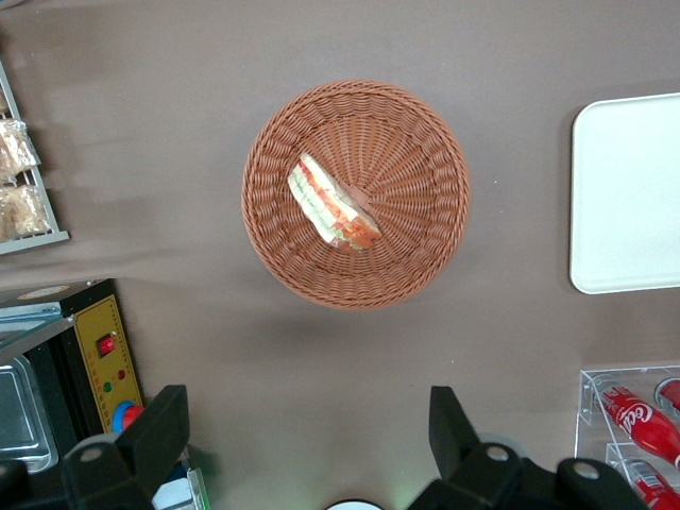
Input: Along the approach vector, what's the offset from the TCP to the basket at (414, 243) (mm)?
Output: Roughly 424 mm.
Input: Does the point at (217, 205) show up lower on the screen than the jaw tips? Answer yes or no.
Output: No.
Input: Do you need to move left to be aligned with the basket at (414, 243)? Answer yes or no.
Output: no
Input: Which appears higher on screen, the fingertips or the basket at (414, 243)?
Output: In the picture, the basket at (414, 243) appears higher than the fingertips.
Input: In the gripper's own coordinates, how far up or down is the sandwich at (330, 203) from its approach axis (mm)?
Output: Shift 65 mm up.
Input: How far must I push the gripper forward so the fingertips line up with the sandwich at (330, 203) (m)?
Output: Looks like 0.330 m.
